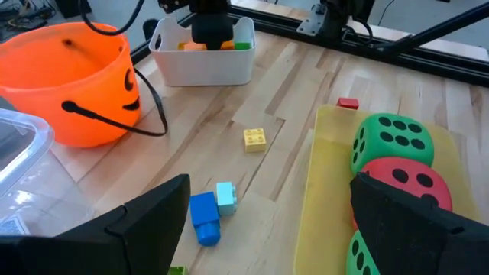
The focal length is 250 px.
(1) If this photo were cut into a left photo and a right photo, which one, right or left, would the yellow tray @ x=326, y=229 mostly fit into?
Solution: right
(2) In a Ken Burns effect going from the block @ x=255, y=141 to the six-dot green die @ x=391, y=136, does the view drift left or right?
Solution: right
